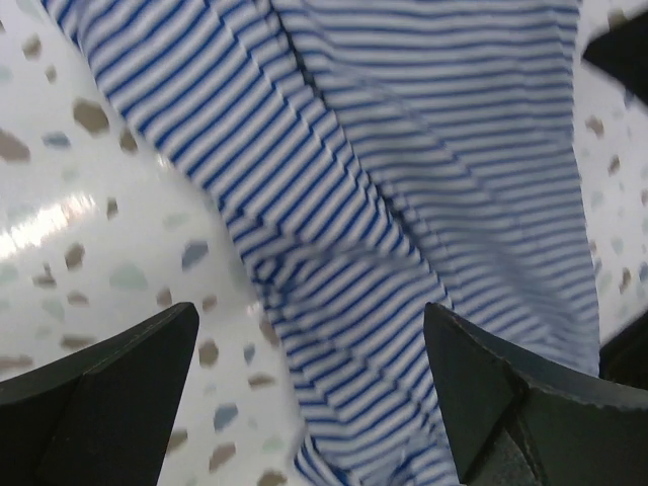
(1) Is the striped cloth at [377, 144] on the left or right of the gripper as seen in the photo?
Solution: right
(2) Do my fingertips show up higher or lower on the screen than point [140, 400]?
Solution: higher
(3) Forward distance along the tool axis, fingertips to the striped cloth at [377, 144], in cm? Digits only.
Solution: 11.9
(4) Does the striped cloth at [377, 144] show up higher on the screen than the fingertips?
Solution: yes
